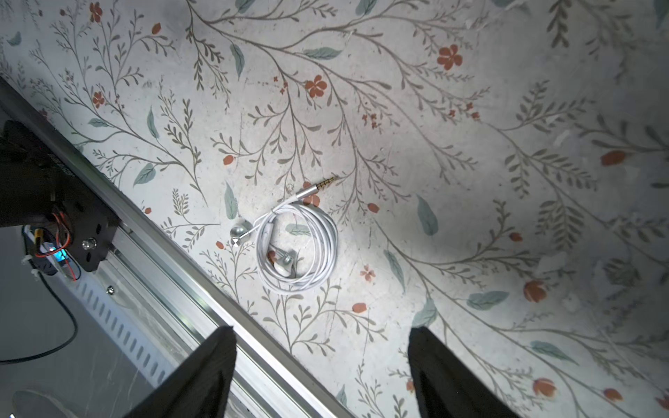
The estimated depth of the coiled white earphone at (300, 246) from the camera is 19 cm.
From where the picture was taken, the surface at (68, 227) is about 26 cm away.
Of the pair the surface at (402, 63) and the surface at (242, 65), the one farther out is the surface at (242, 65).
The camera is separated from the surface at (347, 302) by 18 cm.
The vector from the coiled white earphone at (300, 246) to the surface at (309, 171) has a length of 6 cm.
From the viewpoint of this photo, the surface at (309, 171) is 18 cm away.
Measured from the camera, the surface at (477, 332) is 16 cm away.
